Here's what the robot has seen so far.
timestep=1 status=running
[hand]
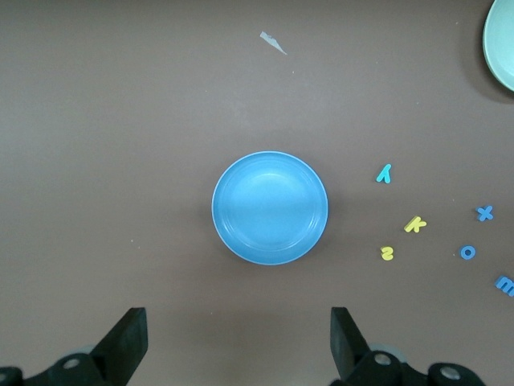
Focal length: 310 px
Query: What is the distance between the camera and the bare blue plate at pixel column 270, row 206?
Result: 54.9 cm.
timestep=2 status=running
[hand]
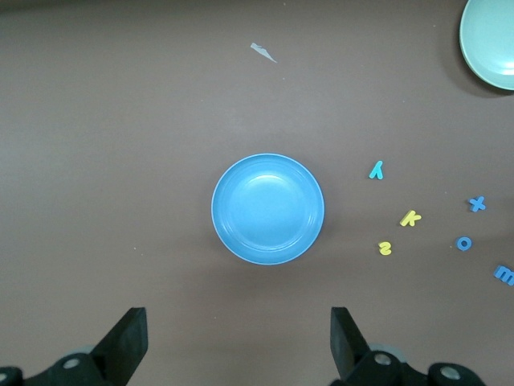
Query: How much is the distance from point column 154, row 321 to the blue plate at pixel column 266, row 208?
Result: 31.4 cm.
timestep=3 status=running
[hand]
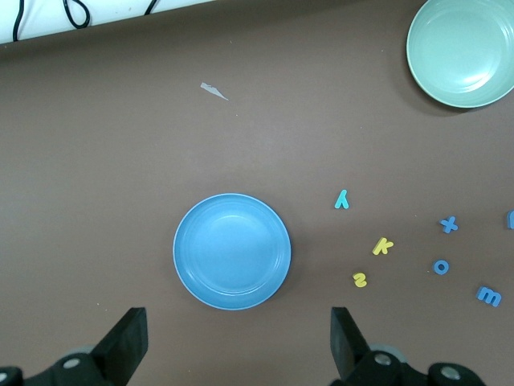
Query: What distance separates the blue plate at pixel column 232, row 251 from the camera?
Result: 53.9 cm.
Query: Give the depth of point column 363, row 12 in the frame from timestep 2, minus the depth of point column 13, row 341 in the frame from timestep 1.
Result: -9.3 cm.
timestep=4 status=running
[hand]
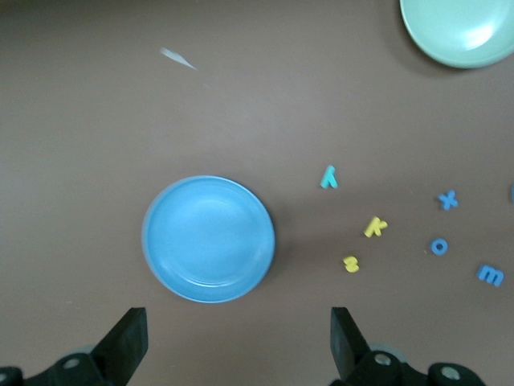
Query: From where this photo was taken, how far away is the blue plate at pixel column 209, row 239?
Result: 48.9 cm.
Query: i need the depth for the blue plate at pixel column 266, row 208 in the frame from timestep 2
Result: 56.5 cm.
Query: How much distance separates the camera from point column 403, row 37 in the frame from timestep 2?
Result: 53.0 cm.
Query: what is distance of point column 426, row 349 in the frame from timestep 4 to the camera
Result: 51.5 cm.
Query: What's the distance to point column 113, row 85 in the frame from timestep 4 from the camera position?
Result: 46.8 cm.
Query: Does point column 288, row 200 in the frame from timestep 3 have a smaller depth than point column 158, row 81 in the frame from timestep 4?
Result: Nope.
